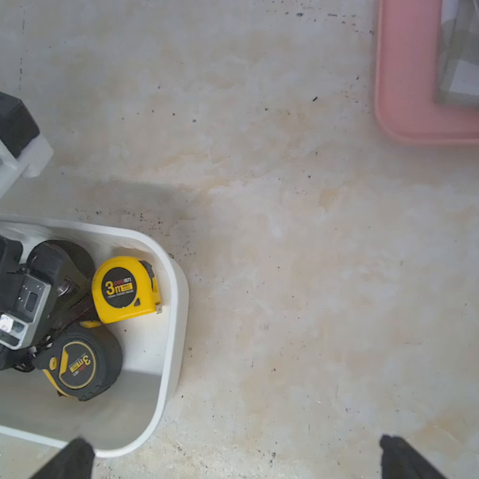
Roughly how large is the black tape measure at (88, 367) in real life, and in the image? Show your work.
True span ≈ 6.0 cm
Edge pixels: (59, 334), (107, 388)
Span in pixels = √((107 − 59)² + (388 − 334)²) = 72 px
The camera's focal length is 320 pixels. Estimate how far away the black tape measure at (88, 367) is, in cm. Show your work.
Distance from the camera = focal length × true span ÷ span in pixels = 320 × 6.0 ÷ 72 = 26.7 cm
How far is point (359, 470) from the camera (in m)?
0.272
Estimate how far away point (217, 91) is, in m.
0.318
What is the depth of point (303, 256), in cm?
29.2
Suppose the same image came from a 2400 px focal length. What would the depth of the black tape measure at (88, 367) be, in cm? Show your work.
Distance from the camera = focal length × true span ÷ span in pixels = 2400 × 6.0 ÷ 72 = 200.0 cm
